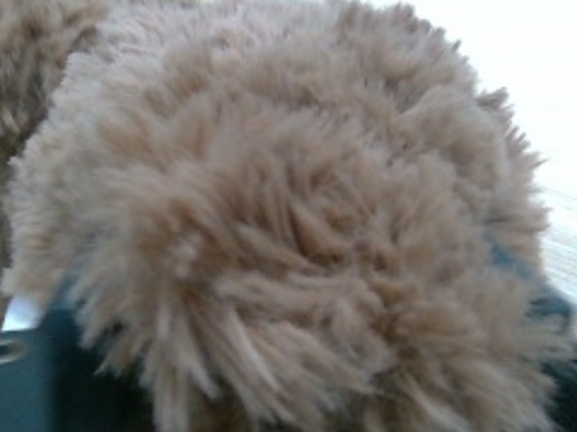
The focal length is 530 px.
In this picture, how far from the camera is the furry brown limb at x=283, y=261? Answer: Around 6.7cm.
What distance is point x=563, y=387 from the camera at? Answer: Around 7.3cm.
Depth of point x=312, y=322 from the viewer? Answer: Around 6.4cm.
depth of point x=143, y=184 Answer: Around 6.9cm.
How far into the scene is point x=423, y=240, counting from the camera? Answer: Around 7.0cm.
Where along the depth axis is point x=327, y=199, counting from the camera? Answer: Around 7.1cm.
